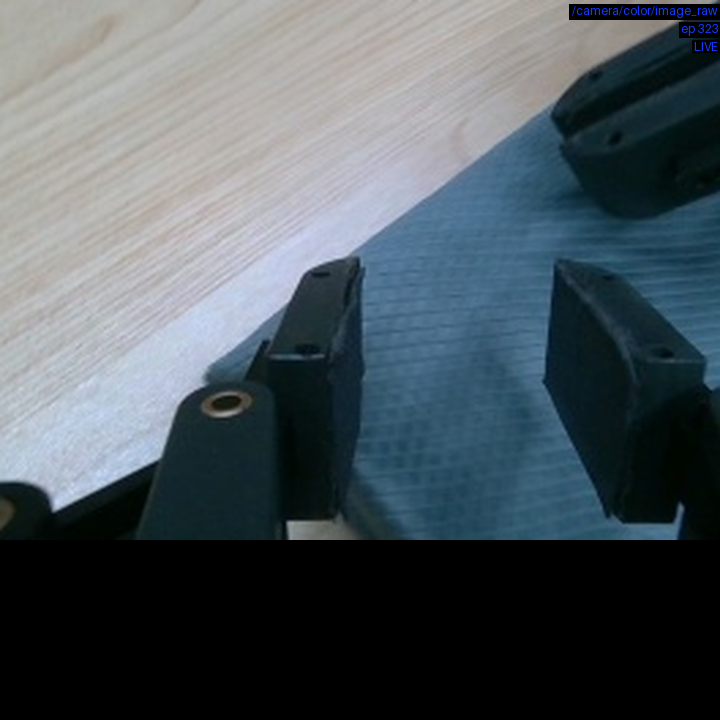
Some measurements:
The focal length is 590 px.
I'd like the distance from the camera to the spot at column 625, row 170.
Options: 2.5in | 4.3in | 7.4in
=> 4.3in
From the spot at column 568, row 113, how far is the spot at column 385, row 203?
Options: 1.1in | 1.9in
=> 1.9in
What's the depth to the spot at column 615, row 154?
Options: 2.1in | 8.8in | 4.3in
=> 4.3in
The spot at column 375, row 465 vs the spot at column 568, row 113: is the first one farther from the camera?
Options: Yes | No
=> No
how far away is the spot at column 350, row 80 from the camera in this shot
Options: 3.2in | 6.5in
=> 6.5in
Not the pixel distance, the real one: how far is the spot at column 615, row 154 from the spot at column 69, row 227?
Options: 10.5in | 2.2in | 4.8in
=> 4.8in
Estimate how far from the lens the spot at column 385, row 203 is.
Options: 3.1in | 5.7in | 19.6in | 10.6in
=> 5.7in
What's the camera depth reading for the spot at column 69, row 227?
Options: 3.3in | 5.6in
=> 5.6in
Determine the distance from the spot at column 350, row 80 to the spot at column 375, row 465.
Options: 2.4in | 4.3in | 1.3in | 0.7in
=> 4.3in
